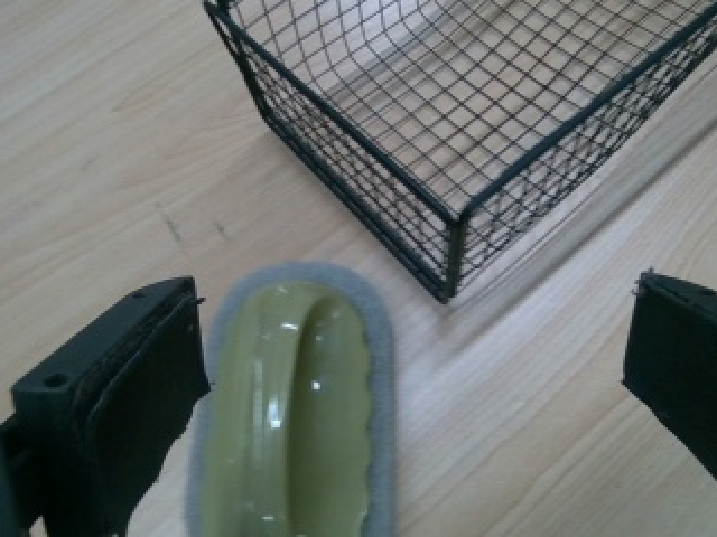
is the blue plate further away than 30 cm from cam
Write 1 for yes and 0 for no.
not in view

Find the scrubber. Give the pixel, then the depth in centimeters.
[294, 403], 17.4 cm

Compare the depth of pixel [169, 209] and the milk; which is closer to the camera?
no milk in view

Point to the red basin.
red basin not found

